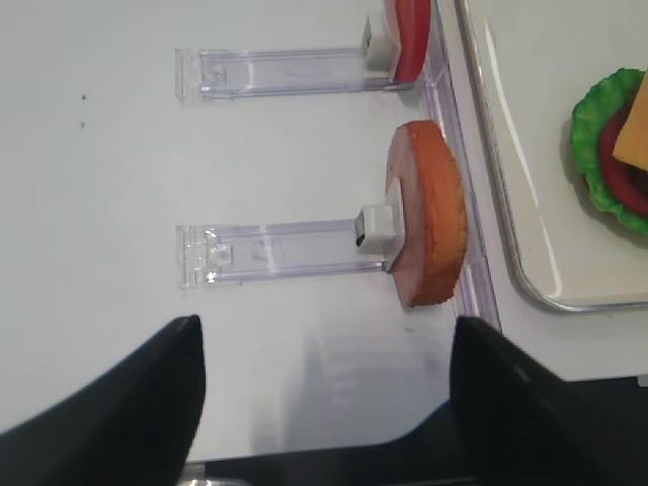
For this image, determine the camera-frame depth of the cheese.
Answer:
11.1 inches or so.
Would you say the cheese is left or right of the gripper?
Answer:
The cheese? right.
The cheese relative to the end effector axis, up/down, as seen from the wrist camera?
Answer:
That's 0.2 inches up, gripper frame.
